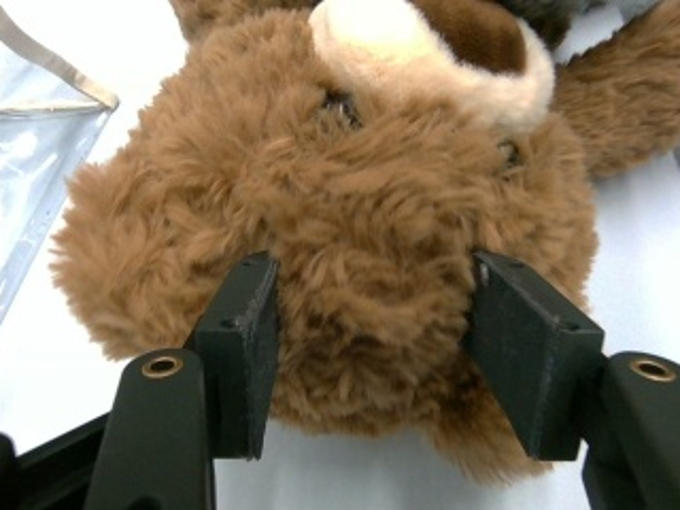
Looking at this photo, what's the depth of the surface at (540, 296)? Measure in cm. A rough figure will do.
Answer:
About 7cm
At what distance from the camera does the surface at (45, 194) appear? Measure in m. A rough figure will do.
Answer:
About 0.26m
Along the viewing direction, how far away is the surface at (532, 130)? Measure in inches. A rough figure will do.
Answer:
About 4in
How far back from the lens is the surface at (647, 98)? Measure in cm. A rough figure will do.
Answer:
About 16cm
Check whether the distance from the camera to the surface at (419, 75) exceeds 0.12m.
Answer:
No
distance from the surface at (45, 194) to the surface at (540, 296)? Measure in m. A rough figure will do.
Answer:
About 0.28m
